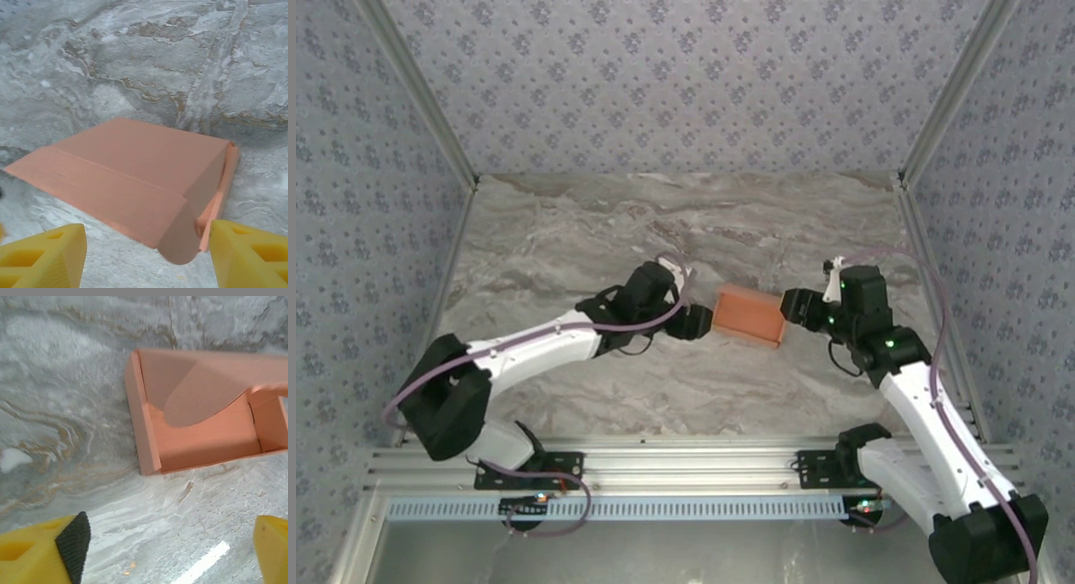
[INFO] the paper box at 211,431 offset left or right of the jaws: Right 0.05 m.
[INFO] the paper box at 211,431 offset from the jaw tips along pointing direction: 0.16 m.
